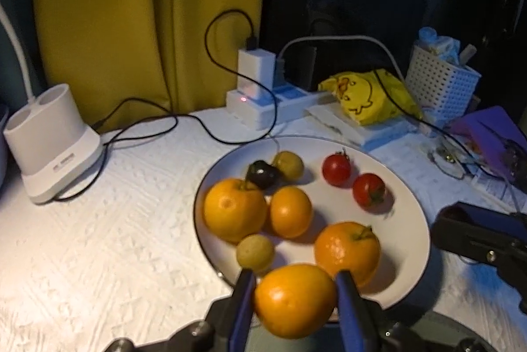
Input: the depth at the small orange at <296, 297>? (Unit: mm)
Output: 100 mm
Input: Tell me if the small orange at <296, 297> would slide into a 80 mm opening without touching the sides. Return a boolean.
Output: true
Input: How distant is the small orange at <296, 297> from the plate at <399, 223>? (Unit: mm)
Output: 148 mm
